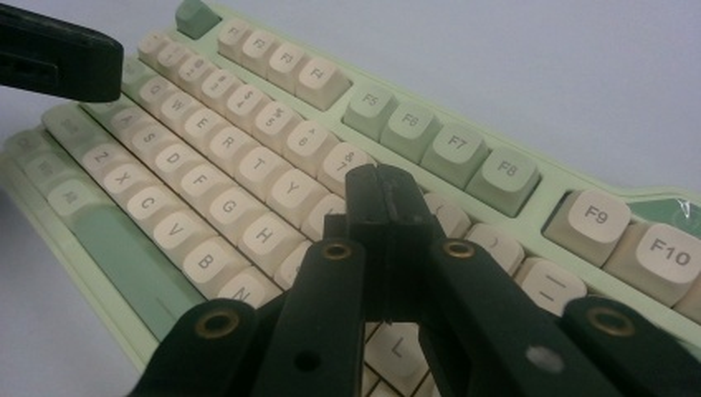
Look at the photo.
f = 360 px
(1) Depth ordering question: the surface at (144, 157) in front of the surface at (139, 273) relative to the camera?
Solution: nope
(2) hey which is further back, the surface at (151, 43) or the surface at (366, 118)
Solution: the surface at (151, 43)
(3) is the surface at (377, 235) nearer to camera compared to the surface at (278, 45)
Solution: yep
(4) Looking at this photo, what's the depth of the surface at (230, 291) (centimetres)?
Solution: 11.3 cm
